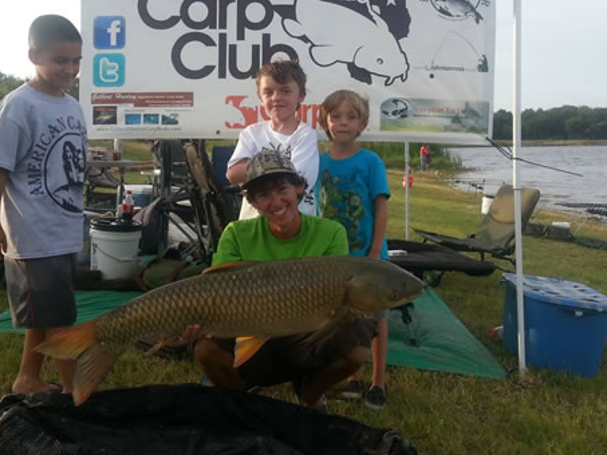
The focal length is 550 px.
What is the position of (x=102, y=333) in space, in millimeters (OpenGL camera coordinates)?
(-793, -420, -2118)

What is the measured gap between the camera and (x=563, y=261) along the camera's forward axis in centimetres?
890

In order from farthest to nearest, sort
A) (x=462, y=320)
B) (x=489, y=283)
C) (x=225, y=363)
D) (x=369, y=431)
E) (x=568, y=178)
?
1. (x=568, y=178)
2. (x=489, y=283)
3. (x=462, y=320)
4. (x=225, y=363)
5. (x=369, y=431)

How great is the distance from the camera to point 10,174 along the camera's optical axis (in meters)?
2.67

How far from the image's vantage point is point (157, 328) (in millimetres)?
2154

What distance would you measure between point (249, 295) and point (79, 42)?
5.32 feet

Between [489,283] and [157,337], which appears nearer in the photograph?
[157,337]

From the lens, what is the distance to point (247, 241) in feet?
8.85

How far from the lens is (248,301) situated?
2.17 metres

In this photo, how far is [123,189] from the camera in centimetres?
804

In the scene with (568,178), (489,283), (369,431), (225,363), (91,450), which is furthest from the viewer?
(568,178)

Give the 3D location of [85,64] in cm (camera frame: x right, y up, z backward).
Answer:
(-160, 119, -388)

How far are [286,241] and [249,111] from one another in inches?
65.9

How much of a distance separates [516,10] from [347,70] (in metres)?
1.19

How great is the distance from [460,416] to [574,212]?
19274 millimetres

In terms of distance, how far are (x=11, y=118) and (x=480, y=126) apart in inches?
124

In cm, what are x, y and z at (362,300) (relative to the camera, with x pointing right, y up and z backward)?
(23, -29, -223)

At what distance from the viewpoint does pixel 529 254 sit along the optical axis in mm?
9358

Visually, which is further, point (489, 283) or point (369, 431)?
point (489, 283)

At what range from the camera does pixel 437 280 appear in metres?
6.04

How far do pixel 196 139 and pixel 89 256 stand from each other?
8.13ft

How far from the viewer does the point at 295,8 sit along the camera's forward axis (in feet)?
13.1

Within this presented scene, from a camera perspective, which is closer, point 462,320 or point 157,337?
point 157,337
